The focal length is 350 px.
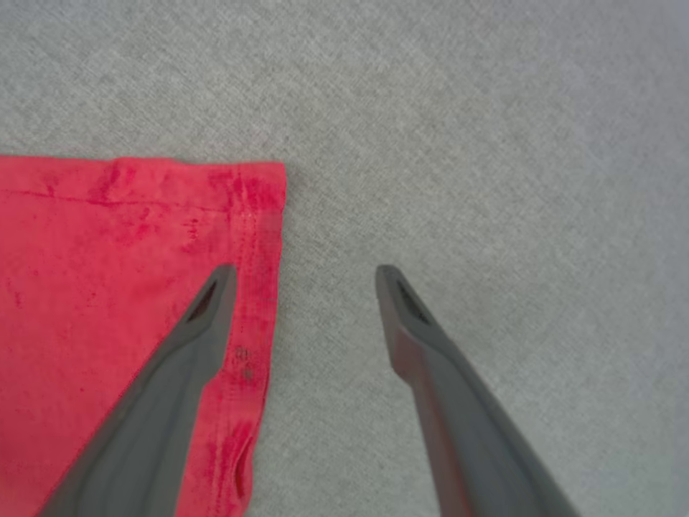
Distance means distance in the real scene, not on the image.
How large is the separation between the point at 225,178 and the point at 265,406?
0.103 m

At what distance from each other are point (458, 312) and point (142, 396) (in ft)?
0.476

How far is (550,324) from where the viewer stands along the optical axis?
0.190m

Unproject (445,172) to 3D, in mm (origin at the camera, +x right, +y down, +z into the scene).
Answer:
(44, -38, 159)

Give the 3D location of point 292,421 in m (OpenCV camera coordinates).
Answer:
(-0.025, 0.076, 0.164)

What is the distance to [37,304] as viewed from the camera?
0.410ft

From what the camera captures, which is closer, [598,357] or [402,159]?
[402,159]

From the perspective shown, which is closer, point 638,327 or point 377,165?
point 377,165

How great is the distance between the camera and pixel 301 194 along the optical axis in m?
0.144

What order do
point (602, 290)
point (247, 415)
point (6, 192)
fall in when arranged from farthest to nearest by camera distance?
point (602, 290) > point (247, 415) > point (6, 192)

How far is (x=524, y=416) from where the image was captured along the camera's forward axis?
19.7 cm

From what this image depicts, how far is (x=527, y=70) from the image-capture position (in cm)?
16.5

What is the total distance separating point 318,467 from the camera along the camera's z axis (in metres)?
0.173

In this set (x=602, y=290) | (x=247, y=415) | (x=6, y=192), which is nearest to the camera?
(x=6, y=192)

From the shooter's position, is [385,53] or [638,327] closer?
[385,53]

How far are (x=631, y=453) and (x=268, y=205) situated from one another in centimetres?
26.7

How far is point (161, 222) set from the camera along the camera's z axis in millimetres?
130

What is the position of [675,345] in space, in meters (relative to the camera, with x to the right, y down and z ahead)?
(0.193, 0.051, 0.221)

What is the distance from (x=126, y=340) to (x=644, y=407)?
0.287m

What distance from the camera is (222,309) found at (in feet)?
0.284

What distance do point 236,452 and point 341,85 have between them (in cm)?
16.7

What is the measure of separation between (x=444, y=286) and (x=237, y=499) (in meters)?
0.142

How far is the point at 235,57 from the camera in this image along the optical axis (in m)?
0.129
